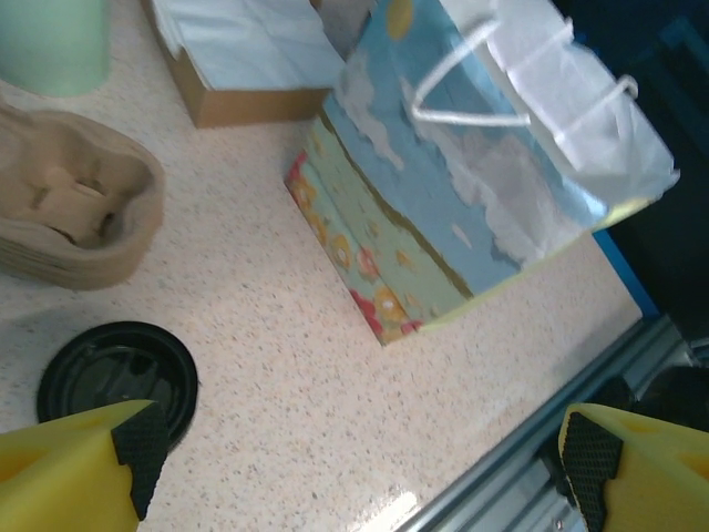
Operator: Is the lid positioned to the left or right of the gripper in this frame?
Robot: left
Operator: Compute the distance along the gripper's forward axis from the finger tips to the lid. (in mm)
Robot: 144 mm or so.
